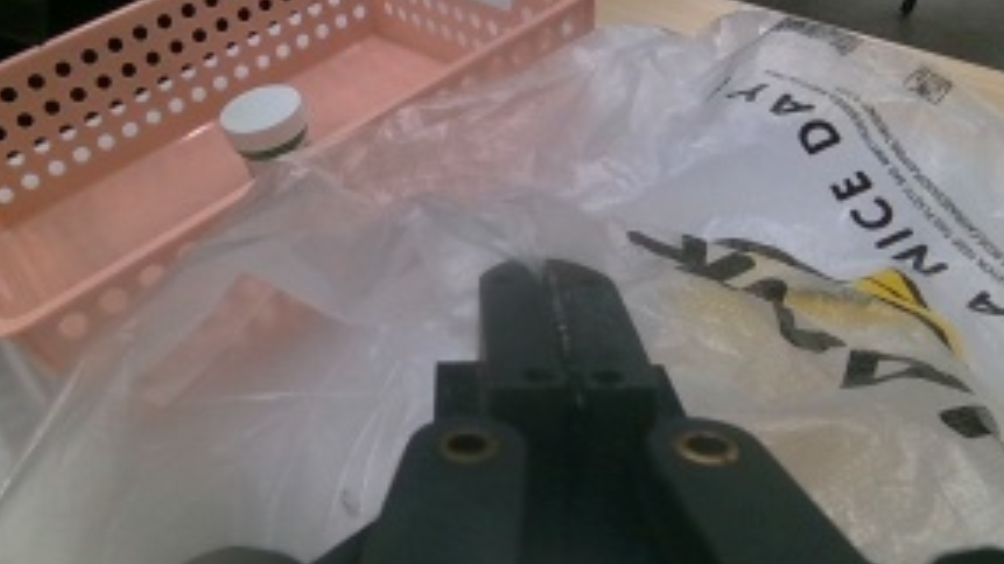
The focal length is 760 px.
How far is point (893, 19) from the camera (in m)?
1.644
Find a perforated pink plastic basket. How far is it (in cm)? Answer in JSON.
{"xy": [89, 173], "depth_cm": 43.6}
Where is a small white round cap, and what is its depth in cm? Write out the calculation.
Location: (264, 117)
Edge pixels: (231, 139), (303, 103)
Apparent size = sqrt((303 - 231)**2 + (139 - 103)**2) = 80 px
Real size ~ 3.7 cm
Distance = focal length * real size / apparent size = 760 * 3.7 / 80 = 35.1 cm
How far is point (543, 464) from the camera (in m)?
0.080
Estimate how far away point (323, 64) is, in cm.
50.1
